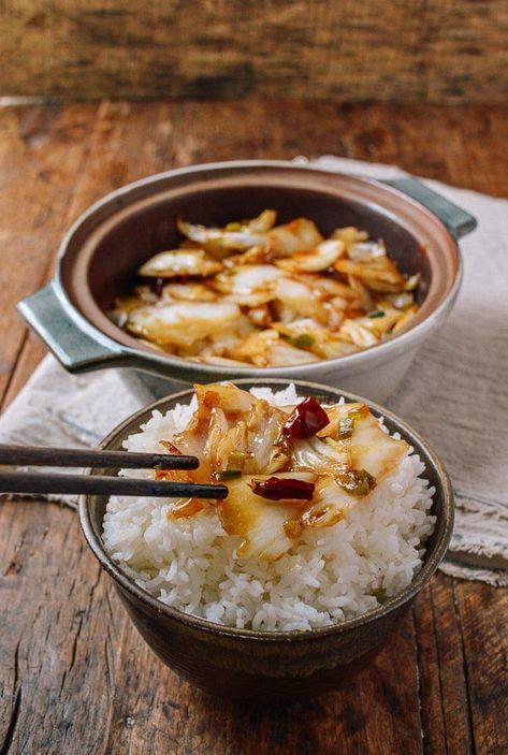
Let me know the depth of point (43, 626).
About 0.62 meters.

For my depth test, please say which of the stir-fried napa cabbage at (267, 293) and the food in bowl at (277, 510) is the farther object.
The stir-fried napa cabbage.

quick check: the ceramic casserole dish or the dried red chili pepper at (282, 489) closer to cam?
The dried red chili pepper.

